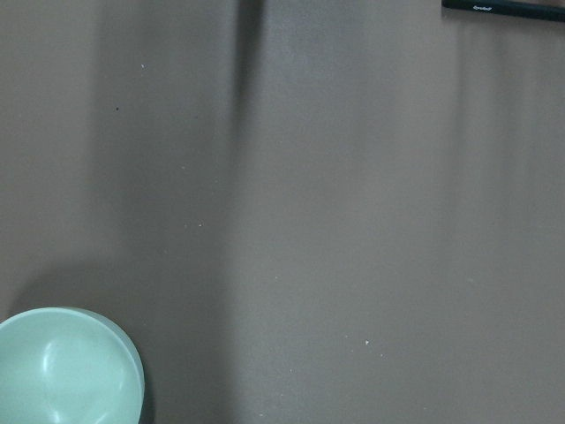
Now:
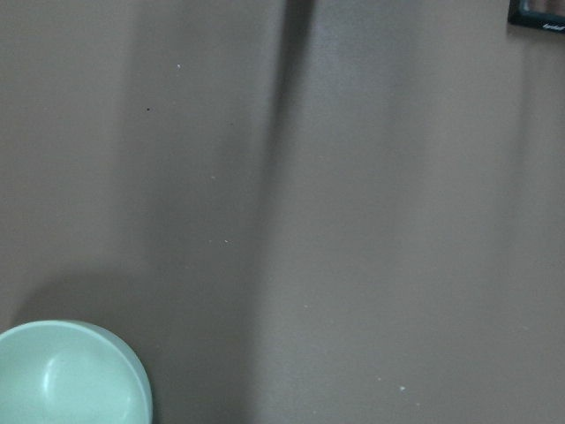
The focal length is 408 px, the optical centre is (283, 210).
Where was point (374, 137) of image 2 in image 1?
[328, 120]
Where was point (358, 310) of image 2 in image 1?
[324, 277]
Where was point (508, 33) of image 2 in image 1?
[443, 16]
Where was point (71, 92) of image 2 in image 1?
[42, 96]
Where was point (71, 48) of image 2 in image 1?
[39, 54]
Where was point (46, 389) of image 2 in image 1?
[45, 372]
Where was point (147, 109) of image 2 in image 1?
[116, 108]
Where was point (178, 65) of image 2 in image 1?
[142, 65]
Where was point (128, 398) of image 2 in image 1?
[122, 373]
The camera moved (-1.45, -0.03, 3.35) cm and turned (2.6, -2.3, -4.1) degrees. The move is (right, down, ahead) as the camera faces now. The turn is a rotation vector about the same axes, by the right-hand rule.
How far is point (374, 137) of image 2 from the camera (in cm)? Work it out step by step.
Match in image 1: (328, 120)
Lens distortion: small
With the camera's turn undone = (328, 120) rotated by (-2.6, 2.3, 4.1) degrees = (350, 143)
Parallax in x = 350 - 374 = -24 px
Pixels from centre = 350 - 283 = 67 px
Depth = (focal length * move right - pixels from centre * move ahead) / parallax = (408 * (-1.45) - 67 * 3.35) / (-24) = (-591.6 - 224.45) / (-24) = -816.05 / (-24) = 34.0 cm
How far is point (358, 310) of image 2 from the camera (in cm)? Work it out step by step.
Match in image 1: (324, 277)
Lens distortion: small
With the camera's turn undone = (324, 277) rotated by (-2.6, 2.3, 4.1) degrees = (335, 300)
Parallax in x = 335 - 358 = -23 px
Pixels from centre = 335 - 283 = 52 px
Depth = (focal length * move right - pixels from centre * move ahead) / parallax = (408 * (-1.45) - 52 * 3.35) / (-23) = (-591.6 - 174.2) / (-23) = -765.8 / (-23) = 33.3 cm
